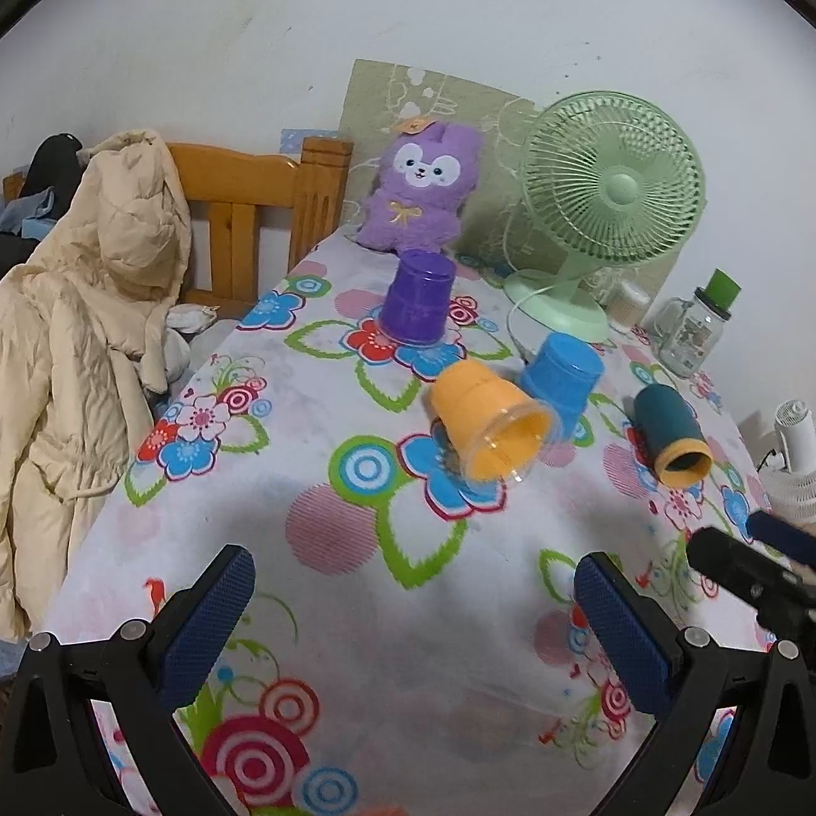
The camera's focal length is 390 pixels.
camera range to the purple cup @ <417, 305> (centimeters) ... 33
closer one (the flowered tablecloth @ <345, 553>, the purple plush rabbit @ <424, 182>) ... flowered tablecloth
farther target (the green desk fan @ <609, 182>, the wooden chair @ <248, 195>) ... wooden chair
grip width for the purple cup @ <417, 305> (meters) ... 0.06
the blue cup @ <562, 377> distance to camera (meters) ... 0.28
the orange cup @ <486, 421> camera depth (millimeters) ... 233
